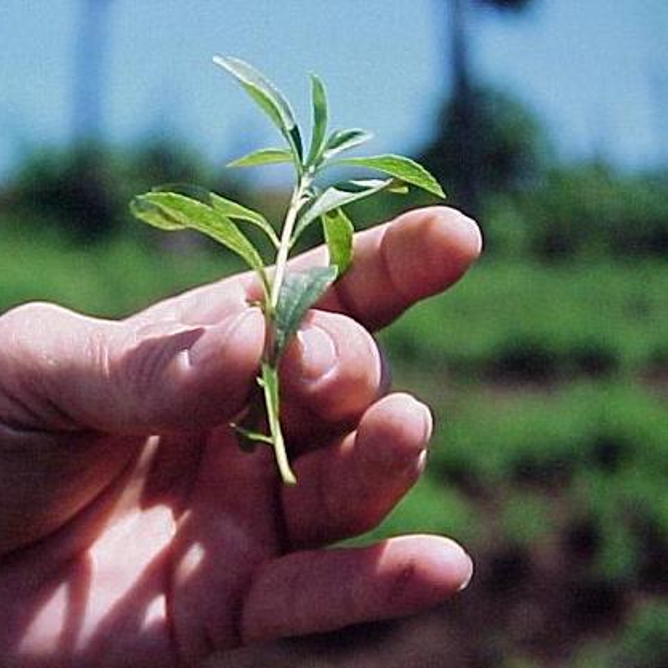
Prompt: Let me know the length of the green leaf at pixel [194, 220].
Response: 3 centimeters.

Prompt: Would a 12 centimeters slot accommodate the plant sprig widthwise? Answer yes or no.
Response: Yes.

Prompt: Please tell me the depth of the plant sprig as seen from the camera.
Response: 52 centimeters.

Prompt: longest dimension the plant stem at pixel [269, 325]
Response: 6 centimeters.

